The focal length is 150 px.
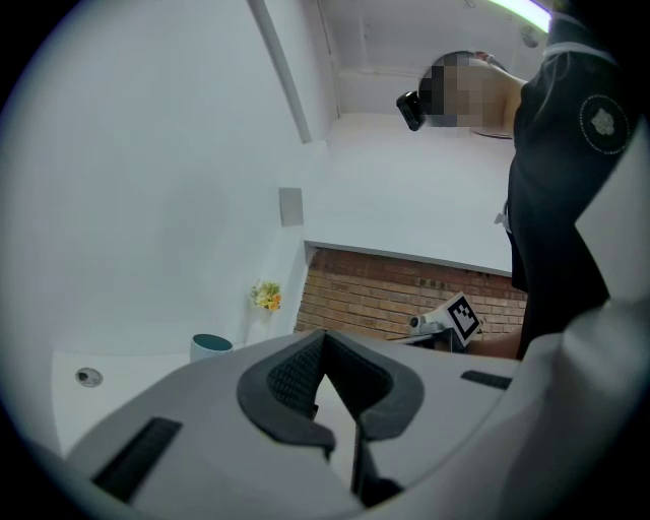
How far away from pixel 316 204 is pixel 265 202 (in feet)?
1.136

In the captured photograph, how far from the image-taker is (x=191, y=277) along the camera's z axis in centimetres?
43.5

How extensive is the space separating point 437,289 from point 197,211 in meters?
1.267

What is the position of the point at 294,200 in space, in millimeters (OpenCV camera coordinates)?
(-187, -336, 847)

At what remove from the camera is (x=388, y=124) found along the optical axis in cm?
123.1

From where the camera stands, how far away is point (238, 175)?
0.557 meters

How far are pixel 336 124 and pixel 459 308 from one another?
1925 millimetres

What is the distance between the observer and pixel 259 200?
0.718 metres

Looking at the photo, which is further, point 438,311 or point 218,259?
point 218,259

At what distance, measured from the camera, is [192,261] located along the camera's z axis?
43.3 cm

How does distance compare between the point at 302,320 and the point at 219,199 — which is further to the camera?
the point at 302,320

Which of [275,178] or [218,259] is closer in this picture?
[218,259]

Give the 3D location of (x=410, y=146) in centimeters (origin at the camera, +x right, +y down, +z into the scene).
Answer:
(73.2, -97.1, 105.9)

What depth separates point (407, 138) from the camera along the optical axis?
110.5 cm

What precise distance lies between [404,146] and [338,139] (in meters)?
0.600

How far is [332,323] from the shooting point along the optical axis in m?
0.892

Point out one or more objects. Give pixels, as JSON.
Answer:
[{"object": "cup", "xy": [210, 346]}]

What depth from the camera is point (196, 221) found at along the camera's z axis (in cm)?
42.7
